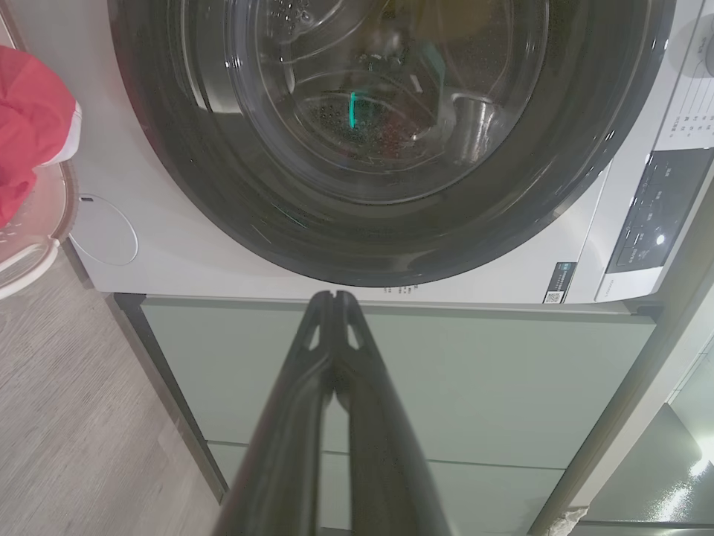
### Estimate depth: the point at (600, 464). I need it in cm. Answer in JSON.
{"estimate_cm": 67.3}

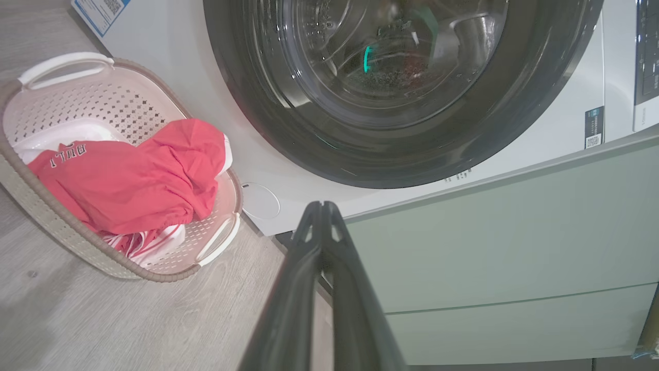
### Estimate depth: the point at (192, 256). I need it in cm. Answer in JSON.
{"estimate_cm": 39.7}

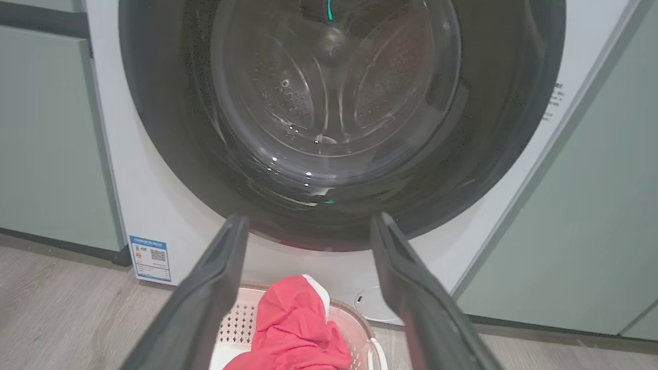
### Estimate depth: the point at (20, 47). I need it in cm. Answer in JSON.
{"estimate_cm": 40.1}

